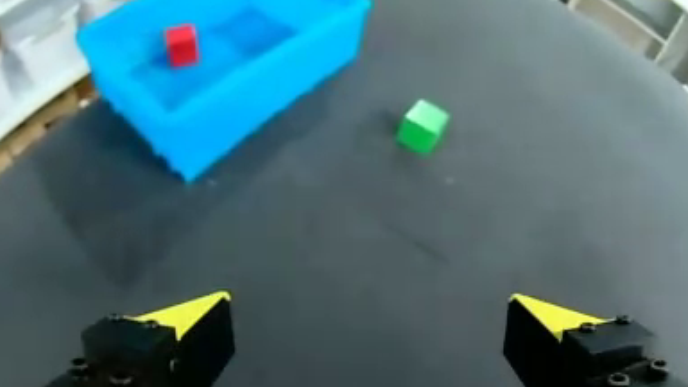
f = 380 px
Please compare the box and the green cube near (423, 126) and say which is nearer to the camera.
It's the box.
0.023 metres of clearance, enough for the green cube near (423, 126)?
No
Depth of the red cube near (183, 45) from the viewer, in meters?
The depth is 0.314 metres.
